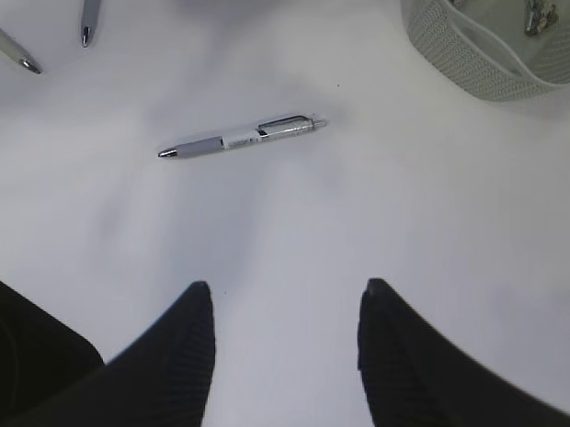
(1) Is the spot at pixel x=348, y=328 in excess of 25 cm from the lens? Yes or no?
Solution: Yes.
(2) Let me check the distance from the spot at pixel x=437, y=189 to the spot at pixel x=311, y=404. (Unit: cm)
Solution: 22.1
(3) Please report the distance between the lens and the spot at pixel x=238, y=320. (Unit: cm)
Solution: 38.8
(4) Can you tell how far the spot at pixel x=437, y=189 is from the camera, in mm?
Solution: 419
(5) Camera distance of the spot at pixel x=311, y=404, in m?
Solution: 0.391
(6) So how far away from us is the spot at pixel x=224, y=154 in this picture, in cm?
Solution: 39.6
